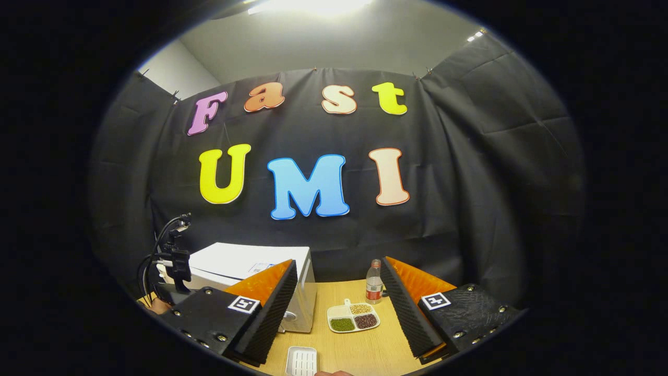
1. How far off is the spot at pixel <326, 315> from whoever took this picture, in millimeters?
408
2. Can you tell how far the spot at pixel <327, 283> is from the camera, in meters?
0.632
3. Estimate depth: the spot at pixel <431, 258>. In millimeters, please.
710
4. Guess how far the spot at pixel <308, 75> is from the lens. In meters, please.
0.784
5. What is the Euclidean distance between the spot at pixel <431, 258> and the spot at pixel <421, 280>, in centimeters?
83.0
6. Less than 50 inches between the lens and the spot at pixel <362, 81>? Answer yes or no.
Yes
